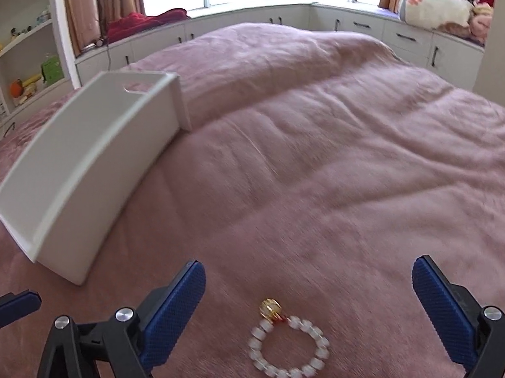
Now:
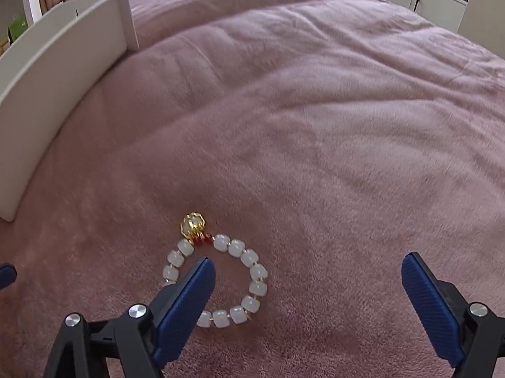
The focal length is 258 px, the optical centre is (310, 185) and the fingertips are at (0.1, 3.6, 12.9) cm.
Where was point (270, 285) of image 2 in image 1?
[331, 351]
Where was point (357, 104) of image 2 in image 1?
[390, 199]
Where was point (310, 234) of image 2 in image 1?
[358, 315]
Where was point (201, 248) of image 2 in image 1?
[278, 326]
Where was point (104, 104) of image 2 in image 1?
[170, 191]
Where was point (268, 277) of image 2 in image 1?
[329, 346]
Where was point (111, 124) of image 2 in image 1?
[183, 215]
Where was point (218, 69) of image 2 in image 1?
[272, 165]
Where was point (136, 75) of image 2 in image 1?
[198, 165]
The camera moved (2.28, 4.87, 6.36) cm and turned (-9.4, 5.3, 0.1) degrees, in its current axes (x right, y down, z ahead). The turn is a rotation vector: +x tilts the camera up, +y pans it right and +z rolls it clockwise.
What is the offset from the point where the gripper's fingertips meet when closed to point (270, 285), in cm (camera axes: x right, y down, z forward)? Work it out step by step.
Match in image 1: (331, 351)
Lens distortion: too large to triangulate
Estimated depth ~ 14.2 cm
Right of the camera ~ -2.3 cm
Down from the camera ~ 5.9 cm
Offset = (right, down, depth) - fingertips = (-2.3, 5.9, 14.2) - (0.1, 3.6, 12.9) = (-2.4, 2.3, 1.3) cm
Between the fingers? no
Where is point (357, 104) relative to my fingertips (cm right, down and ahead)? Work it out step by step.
Match in image 1: (390, 199)
Lens distortion: too large to triangulate
Estimated depth ~ 24.3 cm
Right of the camera ~ 4.6 cm
Down from the camera ~ -8.0 cm
Offset = (right, down, depth) - fingertips = (4.6, -8.0, 24.3) - (0.1, 3.6, 12.9) = (4.5, -11.6, 11.4) cm
Between the fingers? no
